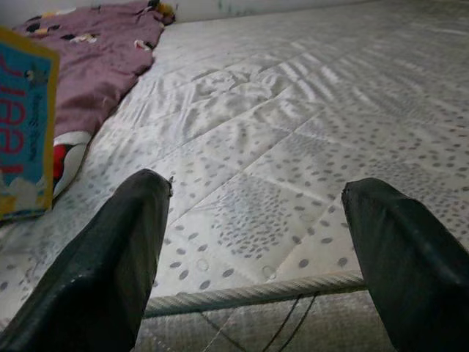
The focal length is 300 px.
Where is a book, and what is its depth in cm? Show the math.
Position in the image: (26, 124)
Edge pixels: (29, 39), (29, 216)
Size in the image = 216 − 39 = 177 px
True size ≈ 17.3 cm
Depth = focal length × true size / size in the image = 300 × 17.3 / 177 = 29.3 cm
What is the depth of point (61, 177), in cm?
32.0
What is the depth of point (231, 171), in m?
0.325
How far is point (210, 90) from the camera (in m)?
0.547
